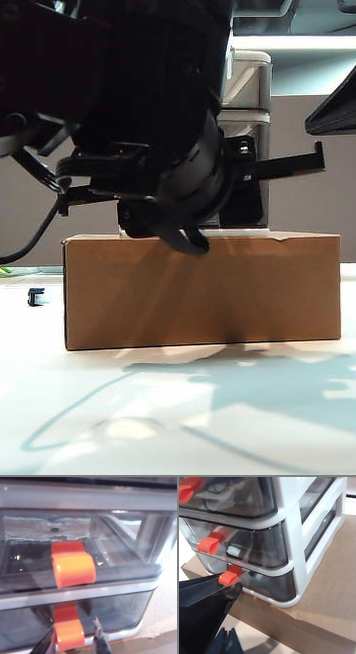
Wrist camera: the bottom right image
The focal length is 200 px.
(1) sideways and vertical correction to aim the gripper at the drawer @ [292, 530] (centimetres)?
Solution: 4 cm to the right and 2 cm up, then it's aligned.
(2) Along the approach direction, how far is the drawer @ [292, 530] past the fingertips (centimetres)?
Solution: 8 cm more.
